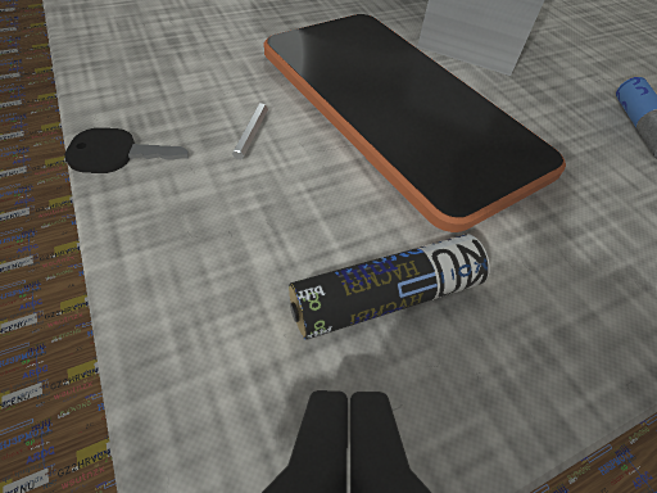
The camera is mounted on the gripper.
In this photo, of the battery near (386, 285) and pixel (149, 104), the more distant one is pixel (149, 104).
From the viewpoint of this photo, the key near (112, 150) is 6.9 inches away.
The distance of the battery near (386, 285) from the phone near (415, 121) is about 3.9 inches.
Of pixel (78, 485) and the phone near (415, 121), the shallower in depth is the phone near (415, 121).
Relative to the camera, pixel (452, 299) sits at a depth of 5.8 inches.
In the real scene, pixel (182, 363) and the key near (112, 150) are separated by 4.0 inches, point to point.
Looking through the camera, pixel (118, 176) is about 6.8 inches away.
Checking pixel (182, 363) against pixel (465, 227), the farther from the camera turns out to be pixel (465, 227).
